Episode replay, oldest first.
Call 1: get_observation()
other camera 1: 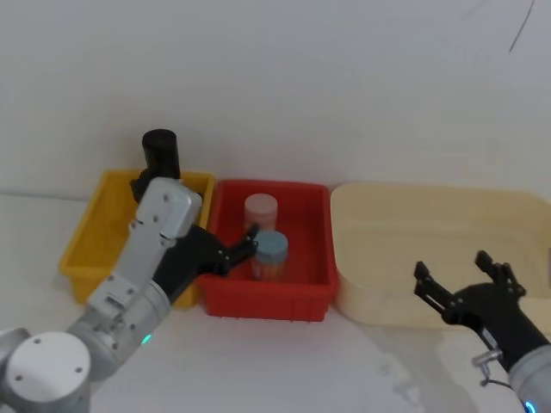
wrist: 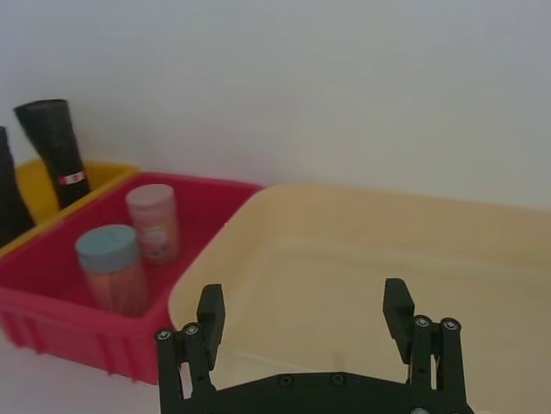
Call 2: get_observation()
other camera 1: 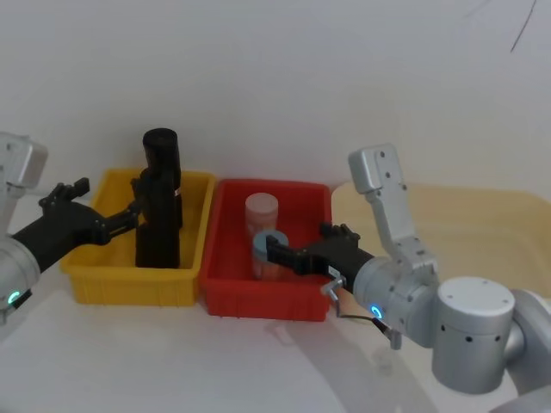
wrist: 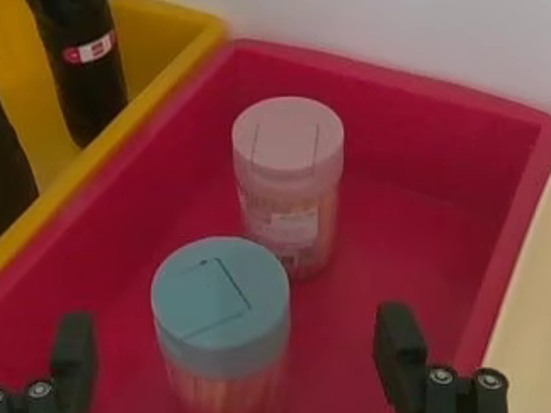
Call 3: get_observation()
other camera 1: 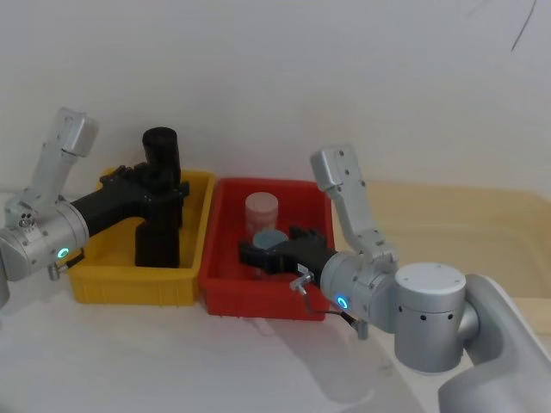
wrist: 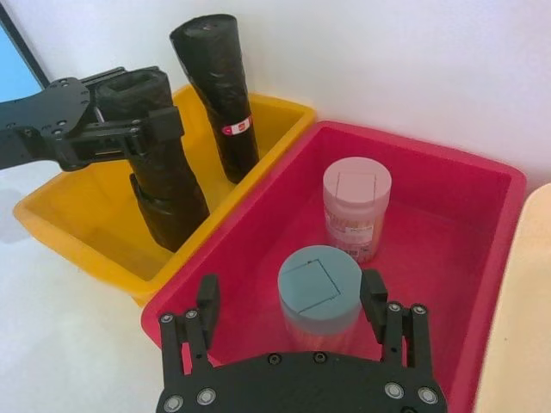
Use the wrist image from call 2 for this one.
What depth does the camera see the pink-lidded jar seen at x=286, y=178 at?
about 28.5 cm
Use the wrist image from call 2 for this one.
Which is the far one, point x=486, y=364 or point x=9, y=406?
point x=486, y=364
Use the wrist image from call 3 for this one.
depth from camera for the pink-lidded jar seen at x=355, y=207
about 23.8 cm
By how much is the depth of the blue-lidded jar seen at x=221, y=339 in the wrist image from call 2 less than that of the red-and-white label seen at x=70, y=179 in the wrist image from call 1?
26.0 cm
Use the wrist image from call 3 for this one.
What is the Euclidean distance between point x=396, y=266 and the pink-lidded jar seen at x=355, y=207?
about 8.3 cm
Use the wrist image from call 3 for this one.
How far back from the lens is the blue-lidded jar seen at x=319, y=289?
about 19.0 cm
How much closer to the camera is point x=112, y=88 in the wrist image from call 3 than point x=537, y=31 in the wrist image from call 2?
9.3 cm
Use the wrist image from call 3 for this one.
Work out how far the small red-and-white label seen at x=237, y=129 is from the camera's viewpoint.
about 32.8 cm
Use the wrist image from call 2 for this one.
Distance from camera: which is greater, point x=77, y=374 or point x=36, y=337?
point x=36, y=337
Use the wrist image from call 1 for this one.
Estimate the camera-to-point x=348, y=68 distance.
about 37.6 cm
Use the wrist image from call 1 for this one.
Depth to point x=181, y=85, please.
about 45.4 cm
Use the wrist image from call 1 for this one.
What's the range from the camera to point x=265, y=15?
about 38.4 cm
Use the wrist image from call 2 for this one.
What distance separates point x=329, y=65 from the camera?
about 35.6 cm
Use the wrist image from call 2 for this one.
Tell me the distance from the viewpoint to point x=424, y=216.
about 36.6 cm
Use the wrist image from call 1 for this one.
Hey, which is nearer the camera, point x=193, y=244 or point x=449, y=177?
point x=449, y=177
